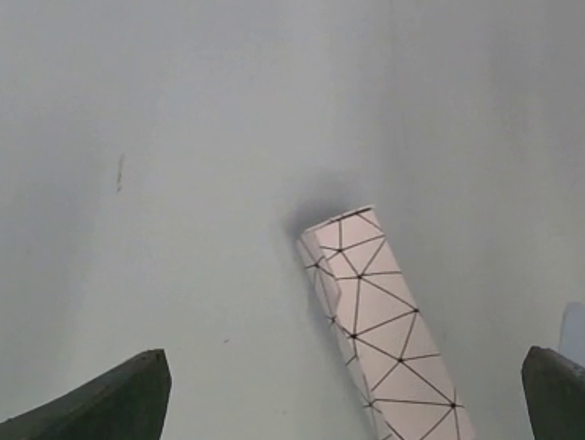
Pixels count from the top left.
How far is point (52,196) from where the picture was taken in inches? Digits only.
15.0
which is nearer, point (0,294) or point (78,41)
point (0,294)
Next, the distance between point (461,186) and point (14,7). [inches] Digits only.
12.8
